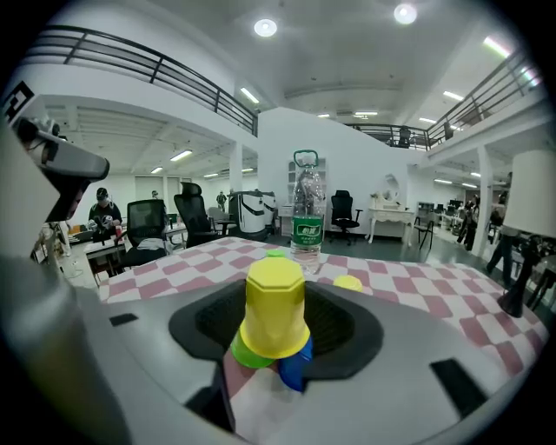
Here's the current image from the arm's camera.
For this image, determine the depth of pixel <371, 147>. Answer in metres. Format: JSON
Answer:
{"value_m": 2.45}
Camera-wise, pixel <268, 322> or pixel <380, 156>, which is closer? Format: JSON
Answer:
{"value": "pixel <268, 322>"}
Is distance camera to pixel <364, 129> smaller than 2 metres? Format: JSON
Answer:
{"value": false}
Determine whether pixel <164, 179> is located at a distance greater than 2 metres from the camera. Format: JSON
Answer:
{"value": true}
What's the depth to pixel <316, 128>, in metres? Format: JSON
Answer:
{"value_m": 2.86}
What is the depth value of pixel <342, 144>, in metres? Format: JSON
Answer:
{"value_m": 2.69}
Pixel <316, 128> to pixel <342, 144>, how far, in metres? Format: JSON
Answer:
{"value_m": 0.78}
